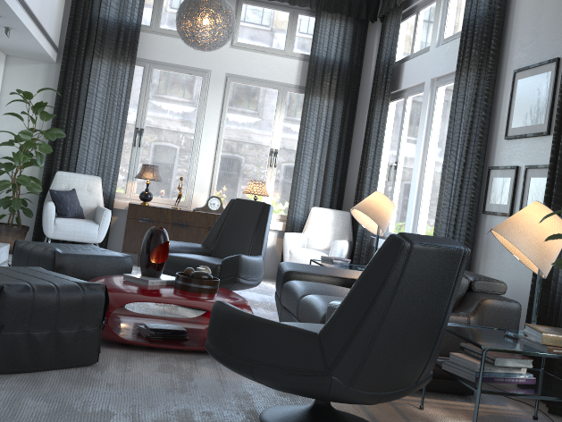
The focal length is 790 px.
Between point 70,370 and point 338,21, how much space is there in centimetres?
579

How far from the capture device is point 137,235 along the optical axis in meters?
7.77

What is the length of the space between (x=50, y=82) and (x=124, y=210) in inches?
58.4

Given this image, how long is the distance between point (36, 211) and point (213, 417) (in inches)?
218

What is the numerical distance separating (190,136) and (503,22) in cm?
389

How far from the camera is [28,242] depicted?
5.10 meters

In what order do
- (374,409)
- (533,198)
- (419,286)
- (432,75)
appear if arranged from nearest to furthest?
(419,286), (374,409), (533,198), (432,75)

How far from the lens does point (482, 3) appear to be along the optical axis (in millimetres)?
5644

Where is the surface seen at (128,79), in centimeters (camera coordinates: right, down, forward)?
(-154, -134, 805)

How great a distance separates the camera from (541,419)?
3760 mm

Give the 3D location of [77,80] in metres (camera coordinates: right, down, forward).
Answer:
(-2.03, -1.30, 7.96)

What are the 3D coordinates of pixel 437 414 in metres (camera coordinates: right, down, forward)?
(0.71, 0.92, 3.60)

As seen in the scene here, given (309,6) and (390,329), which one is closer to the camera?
(390,329)

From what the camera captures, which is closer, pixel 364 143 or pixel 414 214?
pixel 414 214

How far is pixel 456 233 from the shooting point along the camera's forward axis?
552cm

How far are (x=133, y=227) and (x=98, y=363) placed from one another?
4.12 metres

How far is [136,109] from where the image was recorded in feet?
27.0

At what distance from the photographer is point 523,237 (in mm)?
3391

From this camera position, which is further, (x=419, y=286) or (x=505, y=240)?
(x=505, y=240)

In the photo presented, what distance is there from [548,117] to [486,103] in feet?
2.72

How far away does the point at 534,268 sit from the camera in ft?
11.9

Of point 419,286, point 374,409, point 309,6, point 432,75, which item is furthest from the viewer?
point 309,6

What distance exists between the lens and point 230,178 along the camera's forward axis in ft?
27.6
